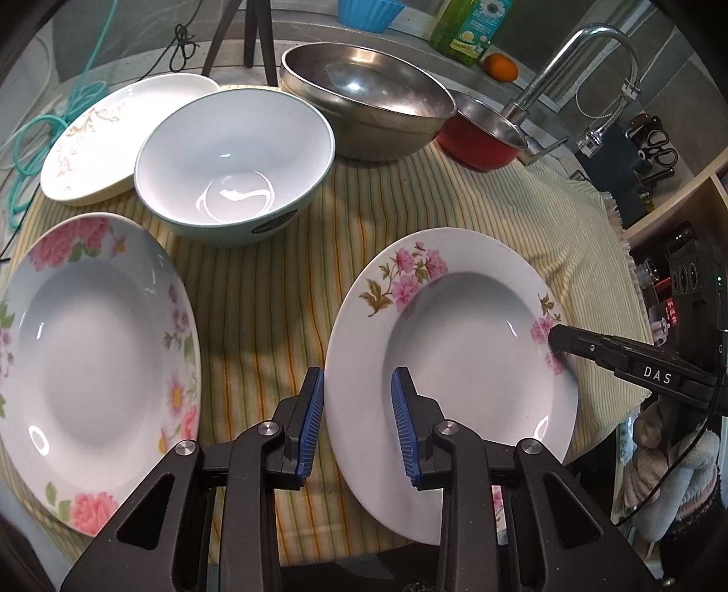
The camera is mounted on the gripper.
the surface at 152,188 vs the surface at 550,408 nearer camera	surface at 152,188
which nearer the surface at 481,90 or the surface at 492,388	surface at 492,388
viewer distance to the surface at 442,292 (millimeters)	168
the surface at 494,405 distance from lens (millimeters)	165
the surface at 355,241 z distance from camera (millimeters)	182
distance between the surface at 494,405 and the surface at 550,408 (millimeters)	54
